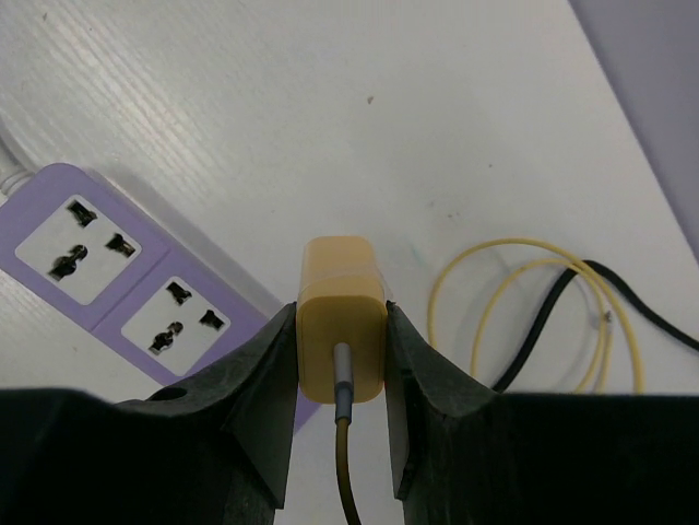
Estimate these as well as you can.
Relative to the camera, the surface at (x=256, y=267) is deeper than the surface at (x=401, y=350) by 4.7 in.
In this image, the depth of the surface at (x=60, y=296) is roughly 6.7 in.
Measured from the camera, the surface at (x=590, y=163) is 11.1 in away.
